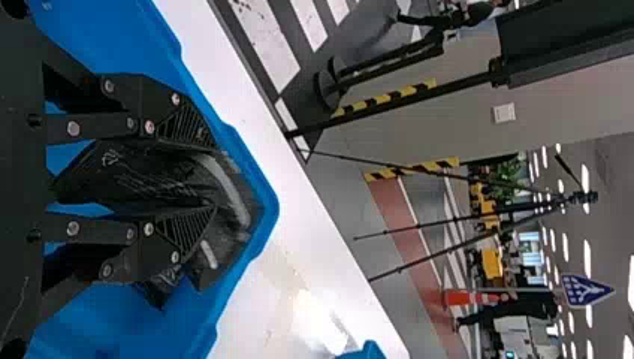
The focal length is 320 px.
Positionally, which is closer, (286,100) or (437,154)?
(286,100)

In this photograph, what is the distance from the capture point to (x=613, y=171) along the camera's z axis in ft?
16.17

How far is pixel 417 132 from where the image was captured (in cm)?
249.1

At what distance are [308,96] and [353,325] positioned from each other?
1894 millimetres

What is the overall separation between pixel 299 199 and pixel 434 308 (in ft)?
14.52

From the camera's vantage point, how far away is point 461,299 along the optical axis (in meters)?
4.97

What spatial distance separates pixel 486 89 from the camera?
84.31 inches

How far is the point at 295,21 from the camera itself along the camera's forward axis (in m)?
2.33

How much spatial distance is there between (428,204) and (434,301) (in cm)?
139.0

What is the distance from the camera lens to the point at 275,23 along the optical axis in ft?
6.86

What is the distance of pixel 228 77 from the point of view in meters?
0.46

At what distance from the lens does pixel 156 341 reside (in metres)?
0.27

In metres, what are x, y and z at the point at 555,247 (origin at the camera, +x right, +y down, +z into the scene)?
(6.266, 1.826, 8.435)

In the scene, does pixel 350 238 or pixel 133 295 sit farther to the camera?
pixel 350 238

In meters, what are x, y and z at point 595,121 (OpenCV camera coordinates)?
(1.789, -0.363, 2.059)

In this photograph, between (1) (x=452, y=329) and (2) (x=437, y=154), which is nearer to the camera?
(2) (x=437, y=154)

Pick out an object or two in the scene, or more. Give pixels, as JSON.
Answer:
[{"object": "black packet", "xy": [127, 172]}]

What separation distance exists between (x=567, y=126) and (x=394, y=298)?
202.8cm
